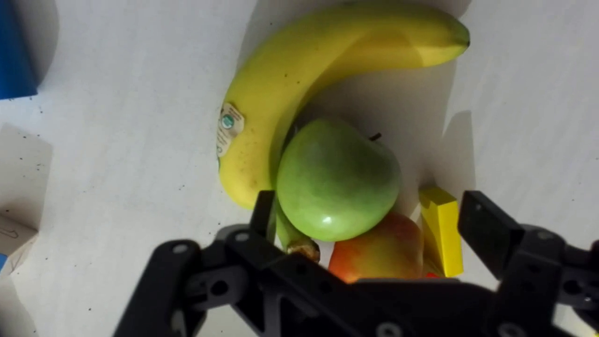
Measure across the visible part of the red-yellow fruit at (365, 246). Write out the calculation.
Real span ~ 5.6 cm
Edges: (334, 249), (423, 243)
Span in pixels = sqrt((423 - 334)**2 + (249 - 243)**2) = 89 px
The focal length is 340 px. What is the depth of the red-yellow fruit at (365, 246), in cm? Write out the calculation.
Distance = focal length * real span / span in pixels = 340 * 5.6 / 89 = 21.4 cm
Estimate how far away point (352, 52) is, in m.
0.189
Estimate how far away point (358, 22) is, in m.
0.185
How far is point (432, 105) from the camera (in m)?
0.237
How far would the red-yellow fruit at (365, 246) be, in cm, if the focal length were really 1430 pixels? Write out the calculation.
Distance = focal length * real span / span in pixels = 1430 * 5.6 / 89 = 90.0 cm
